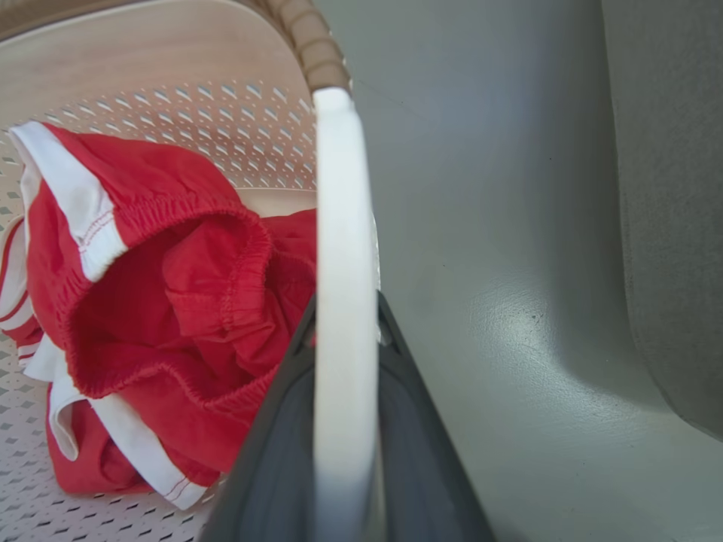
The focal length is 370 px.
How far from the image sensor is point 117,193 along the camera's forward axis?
0.13 metres

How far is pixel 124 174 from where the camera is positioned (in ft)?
0.44

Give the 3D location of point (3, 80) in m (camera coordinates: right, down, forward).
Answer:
(-0.162, -0.087, 0.148)

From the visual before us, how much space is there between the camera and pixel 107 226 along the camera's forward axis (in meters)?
0.12

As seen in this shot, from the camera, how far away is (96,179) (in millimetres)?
126

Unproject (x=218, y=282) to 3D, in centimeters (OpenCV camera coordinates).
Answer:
(-6.1, 0.5, 15.4)

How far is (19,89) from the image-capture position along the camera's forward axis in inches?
6.07

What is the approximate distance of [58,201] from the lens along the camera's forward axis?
0.409 feet

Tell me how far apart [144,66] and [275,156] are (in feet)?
0.25

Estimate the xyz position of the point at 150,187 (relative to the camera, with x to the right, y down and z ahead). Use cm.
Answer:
(-8.2, -3.2, 13.6)

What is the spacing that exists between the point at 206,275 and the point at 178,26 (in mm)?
99

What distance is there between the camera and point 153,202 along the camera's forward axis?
0.428 feet

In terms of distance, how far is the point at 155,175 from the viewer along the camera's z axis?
0.14 m

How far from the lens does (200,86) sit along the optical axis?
16.3 cm
